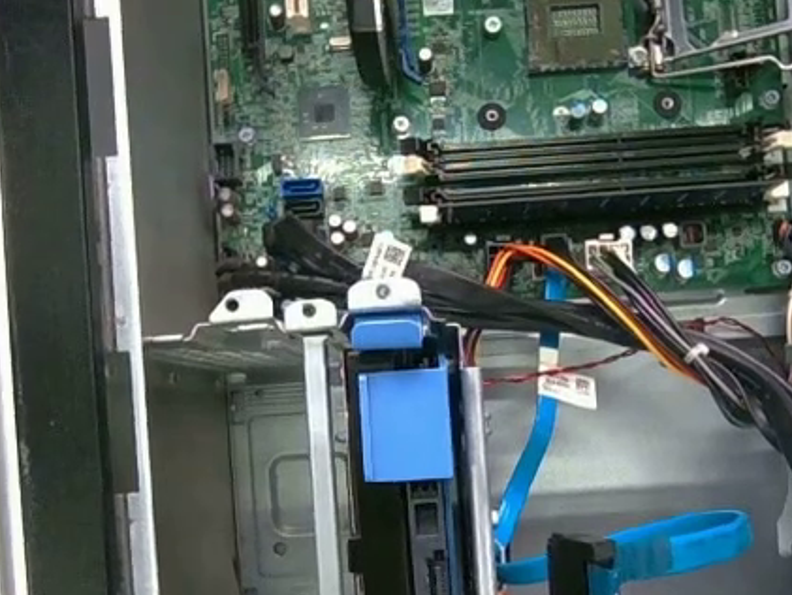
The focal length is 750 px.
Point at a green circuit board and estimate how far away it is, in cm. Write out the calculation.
Location: (463, 0)
Edges: (213, 114), (783, 114)
Size in pixels = 783 - 213 = 570 px
Physical size ≈ 24.5 cm
Depth = focal length × physical size / size in pixels = 750 × 24.5 / 570 = 32.2 cm
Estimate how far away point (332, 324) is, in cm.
17.7
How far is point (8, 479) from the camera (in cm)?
34.1
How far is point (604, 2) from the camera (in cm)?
31.8
